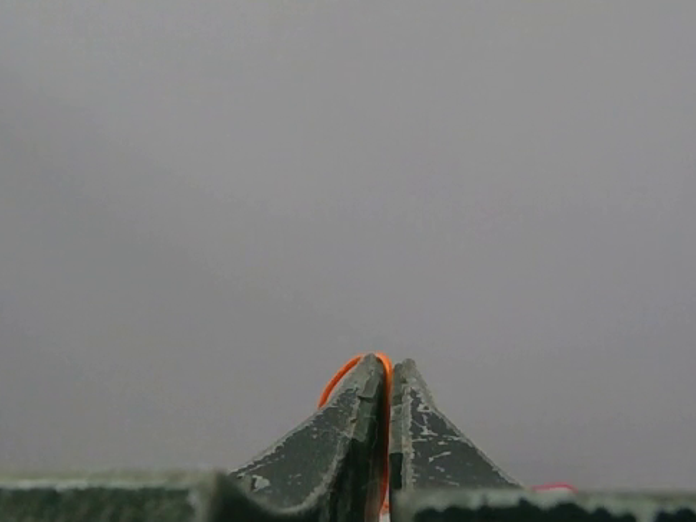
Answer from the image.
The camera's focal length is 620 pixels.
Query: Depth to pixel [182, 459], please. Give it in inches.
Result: Approx. 28.9 in
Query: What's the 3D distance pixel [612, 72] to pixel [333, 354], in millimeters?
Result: Approx. 469 mm
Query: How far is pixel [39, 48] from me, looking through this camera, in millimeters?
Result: Approx. 569 mm
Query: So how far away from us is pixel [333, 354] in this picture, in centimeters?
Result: Approx. 74.4 cm
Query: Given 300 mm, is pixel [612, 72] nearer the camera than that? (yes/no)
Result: No
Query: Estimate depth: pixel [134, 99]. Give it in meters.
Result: Approx. 0.603 m
